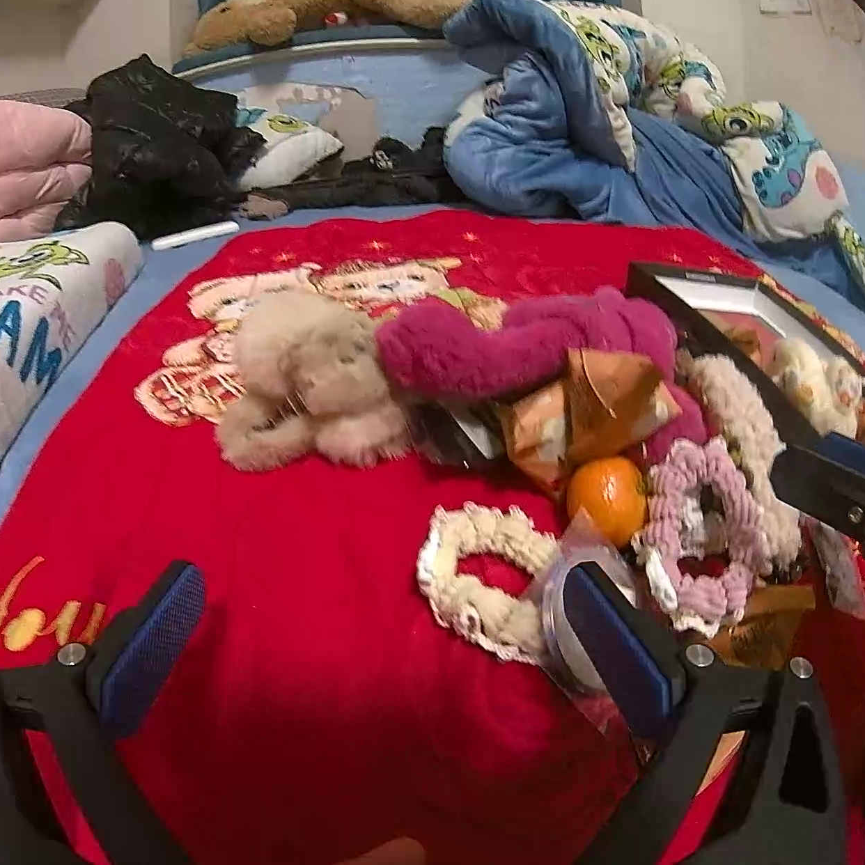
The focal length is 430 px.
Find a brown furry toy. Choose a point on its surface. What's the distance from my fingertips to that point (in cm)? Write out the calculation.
Where the fingertips would meet: at (382, 548), depth: about 13.1 cm
Brown furry toy: at (311, 376), depth: about 17.7 cm
Forward = object depth - fingertip depth = 17.7 - 13.1 = 4.6 cm
Right of the fingertips: about -3.0 cm
Down from the fingertips: about -6.1 cm
Distance = sqrt(forward^2 + right^2 + down^2) = sqrt(4.6^2 + (-3.0)^2 + (-6.1)^2) = 8.2 cm
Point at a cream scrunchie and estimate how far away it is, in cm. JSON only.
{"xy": [505, 624], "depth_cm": 12.2}
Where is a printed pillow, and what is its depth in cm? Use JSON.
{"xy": [296, 146], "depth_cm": 89.8}
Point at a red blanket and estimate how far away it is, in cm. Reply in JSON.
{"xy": [319, 721], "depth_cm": 11.1}
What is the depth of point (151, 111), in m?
0.597
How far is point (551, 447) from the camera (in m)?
0.165
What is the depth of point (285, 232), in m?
0.568
